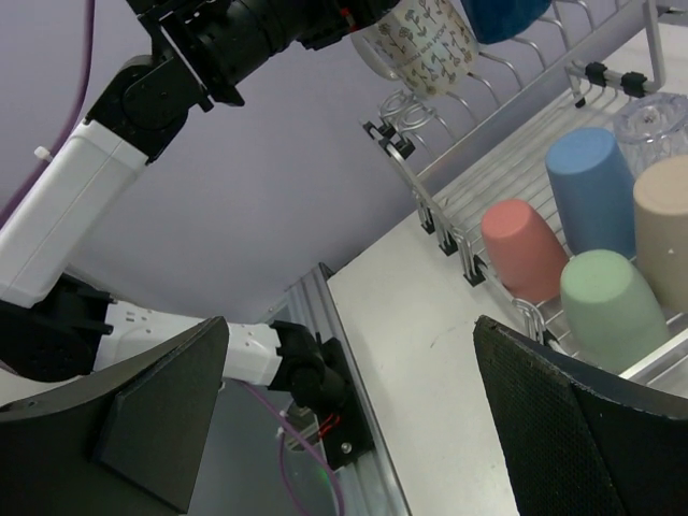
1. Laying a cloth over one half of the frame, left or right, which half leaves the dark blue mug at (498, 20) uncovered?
Left.
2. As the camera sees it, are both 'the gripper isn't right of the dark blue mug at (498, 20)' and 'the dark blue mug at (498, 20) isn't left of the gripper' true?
Yes.
